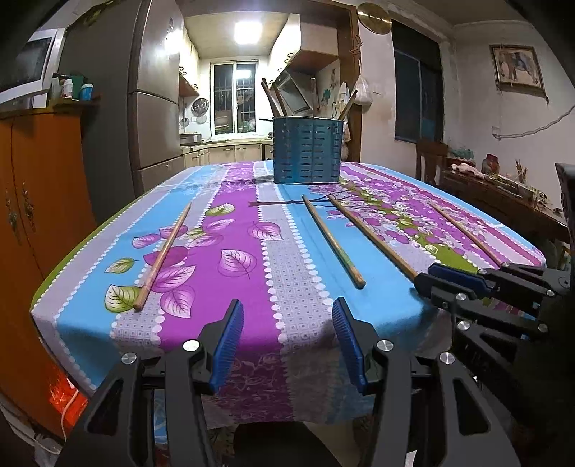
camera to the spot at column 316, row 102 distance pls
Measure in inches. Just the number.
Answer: 82.3
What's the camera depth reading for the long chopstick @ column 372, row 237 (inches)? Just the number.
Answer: 8.9
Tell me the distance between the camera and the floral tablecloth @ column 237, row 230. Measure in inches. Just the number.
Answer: 9.8
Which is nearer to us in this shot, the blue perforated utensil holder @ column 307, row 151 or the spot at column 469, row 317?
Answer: spot at column 469, row 317
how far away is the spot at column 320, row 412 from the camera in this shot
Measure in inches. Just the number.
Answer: 5.9
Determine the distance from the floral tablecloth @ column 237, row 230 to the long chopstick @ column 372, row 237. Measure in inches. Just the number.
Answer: 5.9
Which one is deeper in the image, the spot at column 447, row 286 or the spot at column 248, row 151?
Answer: spot at column 248, row 151
